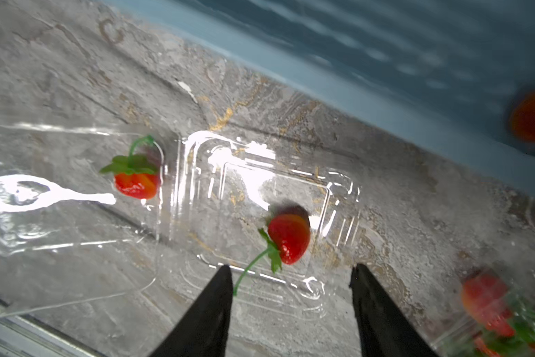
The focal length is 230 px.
end-effector offset to the strawberry at x=135, y=172 - 9.4 cm to the left, 1.6 cm up, 5.1 cm forward
Image up/down needed from the gripper axis for the light blue basket at x=415, y=34 - up
sideways offset of the container at x=71, y=242 from fingertips - 16.8 cm to the left
forward gap from the gripper tips along the approach axis to the container at x=71, y=242 - 6.1 cm
